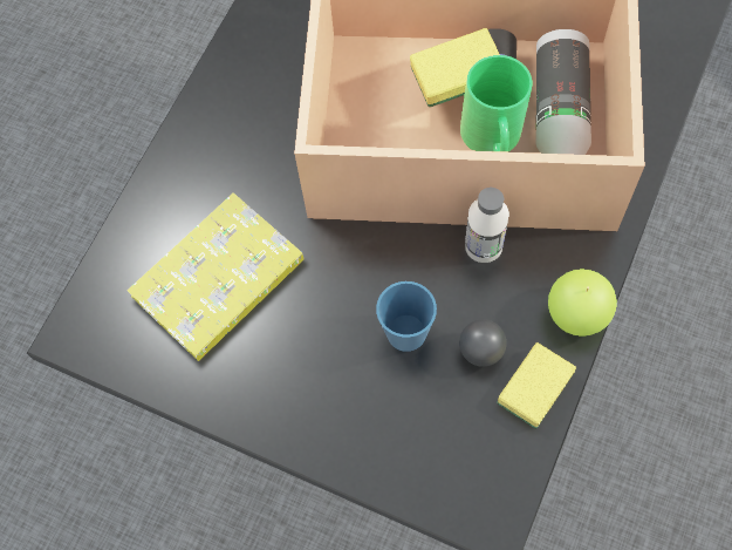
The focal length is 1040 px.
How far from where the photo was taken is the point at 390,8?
1417mm

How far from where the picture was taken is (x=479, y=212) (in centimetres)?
124.1

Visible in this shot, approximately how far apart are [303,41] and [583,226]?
1.566 ft

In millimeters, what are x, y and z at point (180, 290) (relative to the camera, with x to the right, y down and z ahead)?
(-235, 19, 1316)

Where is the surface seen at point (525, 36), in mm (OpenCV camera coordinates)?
(221, -331, 1457)

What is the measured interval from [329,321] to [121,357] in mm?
267

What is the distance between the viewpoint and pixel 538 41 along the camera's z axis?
1.41m

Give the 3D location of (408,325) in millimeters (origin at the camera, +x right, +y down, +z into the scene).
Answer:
(52, 63, 1303)

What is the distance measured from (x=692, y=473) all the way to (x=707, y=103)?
795 mm

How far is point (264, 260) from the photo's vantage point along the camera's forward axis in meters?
1.33

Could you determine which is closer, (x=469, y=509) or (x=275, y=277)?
(x=469, y=509)

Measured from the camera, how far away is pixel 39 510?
1.94 metres

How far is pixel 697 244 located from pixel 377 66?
940 millimetres

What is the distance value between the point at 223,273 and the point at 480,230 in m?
0.33

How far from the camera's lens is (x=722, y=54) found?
227.6cm

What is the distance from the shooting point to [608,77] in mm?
1401

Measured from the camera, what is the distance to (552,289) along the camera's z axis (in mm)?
1269

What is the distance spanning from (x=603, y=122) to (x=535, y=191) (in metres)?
0.21

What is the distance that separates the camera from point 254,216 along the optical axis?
53.27 inches
